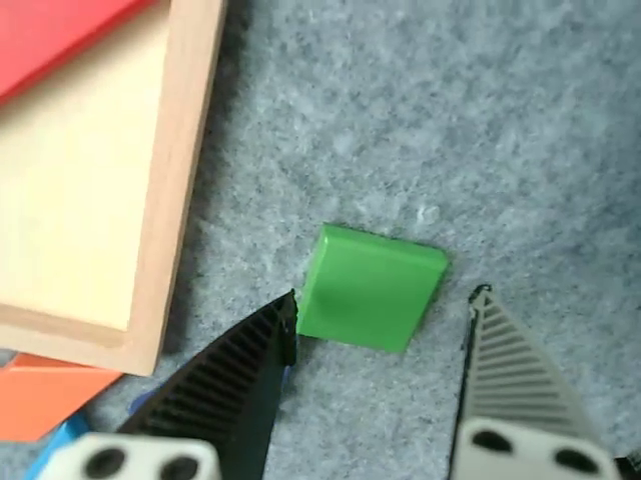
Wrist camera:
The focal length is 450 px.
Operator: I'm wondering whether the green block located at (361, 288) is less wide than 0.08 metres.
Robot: yes
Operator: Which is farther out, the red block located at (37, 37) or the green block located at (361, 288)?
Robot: the green block
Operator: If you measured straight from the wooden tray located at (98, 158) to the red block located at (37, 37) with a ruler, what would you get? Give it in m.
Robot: 0.030 metres
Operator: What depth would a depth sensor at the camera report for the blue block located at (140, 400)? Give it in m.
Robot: 0.154 metres
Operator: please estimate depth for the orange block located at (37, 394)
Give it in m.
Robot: 0.145 metres
